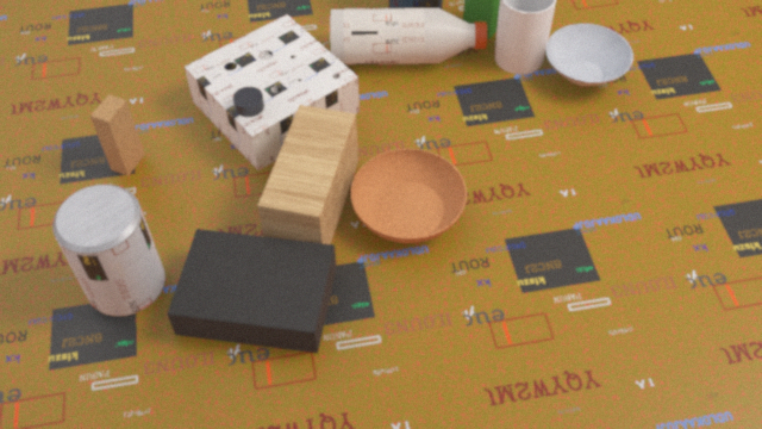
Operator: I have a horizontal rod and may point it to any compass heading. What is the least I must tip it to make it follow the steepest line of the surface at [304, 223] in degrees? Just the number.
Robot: 90
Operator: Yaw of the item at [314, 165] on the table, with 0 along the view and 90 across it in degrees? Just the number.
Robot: 14
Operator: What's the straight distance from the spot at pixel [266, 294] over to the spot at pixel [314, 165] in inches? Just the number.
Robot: 5.3
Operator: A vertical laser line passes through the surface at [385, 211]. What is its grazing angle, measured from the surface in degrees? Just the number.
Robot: 90
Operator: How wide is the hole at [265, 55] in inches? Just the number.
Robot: 0.6
